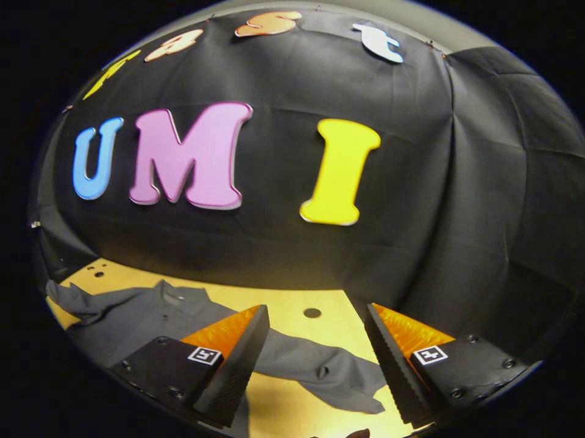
the sleeve @ (325, 371) range from camera:
0.262 m
the tabletop @ (288, 305) to the surface at (177, 142) straight line:
0.599 m
the sleeve @ (325, 371) / the surface at (301, 275) distance:
0.356 m
depth reading for the surface at (432, 121):
0.444 m
camera range to the tabletop @ (288, 305):
0.523 m
the surface at (177, 142) camera distance:
0.408 m
the surface at (242, 275) / the surface at (320, 309) distance:
0.263 m
the surface at (465, 212) distance to camera:
0.427 m
